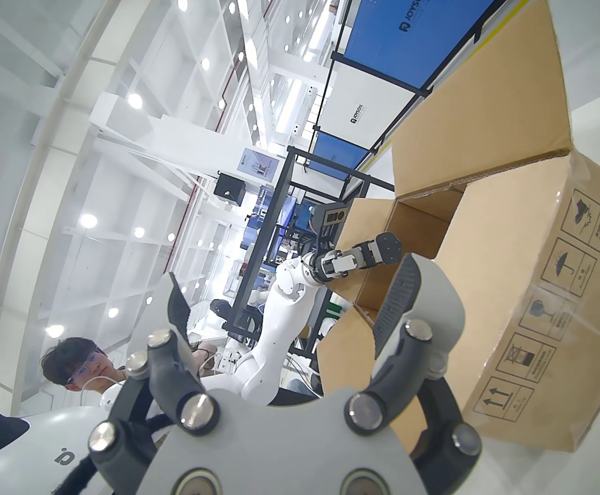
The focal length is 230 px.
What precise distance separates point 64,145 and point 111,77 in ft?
3.110

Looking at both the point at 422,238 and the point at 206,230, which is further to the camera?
the point at 206,230

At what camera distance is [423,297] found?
0.249ft

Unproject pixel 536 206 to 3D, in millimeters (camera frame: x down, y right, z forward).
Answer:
(-30, 183, 156)

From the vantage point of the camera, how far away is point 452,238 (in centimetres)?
24.4

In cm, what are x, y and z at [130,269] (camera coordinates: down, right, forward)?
(44.8, -301.4, 411.2)

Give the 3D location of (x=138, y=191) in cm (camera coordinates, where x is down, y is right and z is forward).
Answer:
(-91.6, -262.2, 375.3)

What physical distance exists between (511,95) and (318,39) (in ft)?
22.755

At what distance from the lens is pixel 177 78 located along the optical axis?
355.9 centimetres

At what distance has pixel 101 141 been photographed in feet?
9.368

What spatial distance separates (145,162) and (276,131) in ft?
10.820

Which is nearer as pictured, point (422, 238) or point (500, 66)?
point (500, 66)

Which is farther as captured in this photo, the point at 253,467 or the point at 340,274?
the point at 340,274

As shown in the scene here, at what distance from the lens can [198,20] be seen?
3250 millimetres

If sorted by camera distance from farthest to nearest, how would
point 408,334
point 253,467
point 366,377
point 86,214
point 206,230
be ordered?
point 206,230 > point 86,214 > point 366,377 > point 408,334 > point 253,467

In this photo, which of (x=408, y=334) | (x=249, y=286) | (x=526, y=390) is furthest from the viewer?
(x=249, y=286)

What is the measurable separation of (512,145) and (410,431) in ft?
0.879

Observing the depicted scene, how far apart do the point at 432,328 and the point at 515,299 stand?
13.9 centimetres

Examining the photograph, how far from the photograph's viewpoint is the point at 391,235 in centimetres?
38.8

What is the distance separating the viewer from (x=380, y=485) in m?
0.043

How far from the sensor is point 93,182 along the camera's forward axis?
9.708ft

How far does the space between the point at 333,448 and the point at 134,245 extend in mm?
4944

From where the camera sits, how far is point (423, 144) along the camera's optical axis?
1.031 feet
